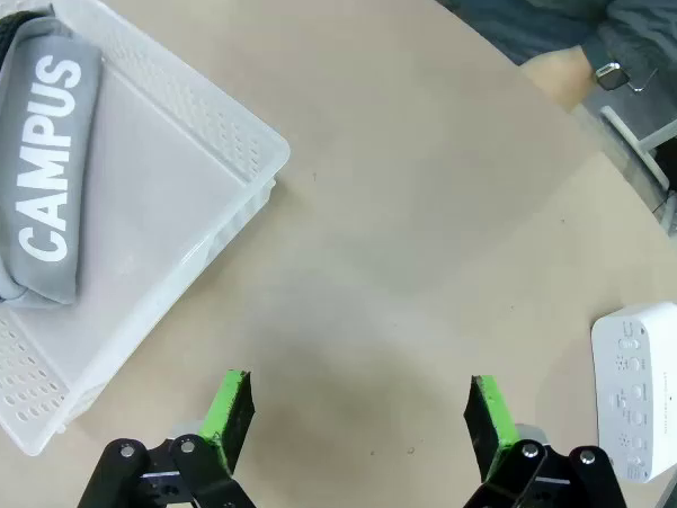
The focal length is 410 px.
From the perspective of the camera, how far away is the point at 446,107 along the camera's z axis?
0.955 feet

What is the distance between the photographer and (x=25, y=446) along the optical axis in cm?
14.6

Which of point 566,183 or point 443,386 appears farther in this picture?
point 566,183

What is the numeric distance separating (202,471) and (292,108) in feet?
0.81

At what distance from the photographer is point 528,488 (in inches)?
3.12

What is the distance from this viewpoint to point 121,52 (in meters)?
0.23

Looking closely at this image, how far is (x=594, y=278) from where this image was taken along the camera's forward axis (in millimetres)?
283

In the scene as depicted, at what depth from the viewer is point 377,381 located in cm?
25.0

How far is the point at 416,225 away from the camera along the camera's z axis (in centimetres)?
27.1

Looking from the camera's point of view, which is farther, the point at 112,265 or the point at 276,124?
the point at 276,124

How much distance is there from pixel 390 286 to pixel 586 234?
0.17 meters

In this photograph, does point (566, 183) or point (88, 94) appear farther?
point (566, 183)

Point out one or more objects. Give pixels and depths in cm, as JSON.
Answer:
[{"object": "small white box", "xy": [640, 389], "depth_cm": 22.1}, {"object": "basket", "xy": [154, 203], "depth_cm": 25.0}, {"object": "pouch", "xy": [45, 165], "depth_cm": 21.3}]

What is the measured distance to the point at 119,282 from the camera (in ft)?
0.78

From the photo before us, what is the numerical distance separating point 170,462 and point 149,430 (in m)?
0.17

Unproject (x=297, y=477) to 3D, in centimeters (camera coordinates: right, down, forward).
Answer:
(-2.6, 14.2, 23.3)

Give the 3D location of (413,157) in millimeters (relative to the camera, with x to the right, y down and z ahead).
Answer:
(53, -69, 280)

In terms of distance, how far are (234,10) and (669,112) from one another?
6.717 ft
